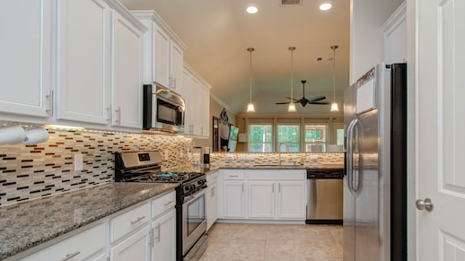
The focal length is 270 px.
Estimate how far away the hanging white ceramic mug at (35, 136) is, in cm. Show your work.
Endpoints: (23, 140), (49, 137)
Actual size: about 13.2 cm
Apparent size = sqrt((49 - 23)^2 + (140 - 137)^2) = 26 px
Distance from the camera = focal length * actual size / apparent size = 270 * 13.2 / 26 = 137.1 cm
